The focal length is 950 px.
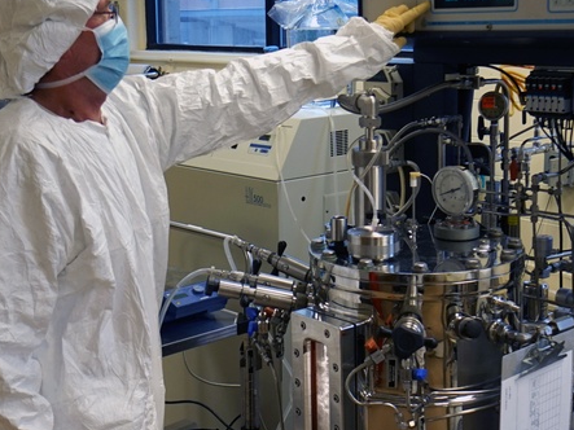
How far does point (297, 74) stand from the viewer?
189 centimetres

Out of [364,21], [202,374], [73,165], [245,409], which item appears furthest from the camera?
[202,374]

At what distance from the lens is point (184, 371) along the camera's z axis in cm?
284

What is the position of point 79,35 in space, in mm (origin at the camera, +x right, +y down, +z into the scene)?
(-347, -300, 1587)

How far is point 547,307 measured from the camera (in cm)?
176

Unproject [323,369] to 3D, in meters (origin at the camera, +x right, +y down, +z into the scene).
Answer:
(0.06, 0.26, 1.59)

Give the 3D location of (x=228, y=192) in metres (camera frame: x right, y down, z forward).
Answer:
(-0.16, -0.06, 2.57)

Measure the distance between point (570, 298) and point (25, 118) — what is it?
1.04 m

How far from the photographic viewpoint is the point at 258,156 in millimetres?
2489

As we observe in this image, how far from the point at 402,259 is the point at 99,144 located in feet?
1.79

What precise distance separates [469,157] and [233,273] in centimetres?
52

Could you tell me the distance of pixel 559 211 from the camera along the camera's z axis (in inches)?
75.3

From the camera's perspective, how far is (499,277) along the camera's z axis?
1564 millimetres

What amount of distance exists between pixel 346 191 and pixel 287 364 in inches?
24.0

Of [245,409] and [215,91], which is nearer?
[215,91]

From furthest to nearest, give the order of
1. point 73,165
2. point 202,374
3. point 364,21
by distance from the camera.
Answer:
point 202,374
point 364,21
point 73,165

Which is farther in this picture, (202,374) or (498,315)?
(202,374)

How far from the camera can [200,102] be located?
1.88 metres

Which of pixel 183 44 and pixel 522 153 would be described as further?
pixel 183 44

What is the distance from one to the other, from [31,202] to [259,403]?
124 centimetres

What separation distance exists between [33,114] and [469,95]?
930mm

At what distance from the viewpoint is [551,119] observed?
190 centimetres

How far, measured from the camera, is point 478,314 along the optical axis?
1549 mm
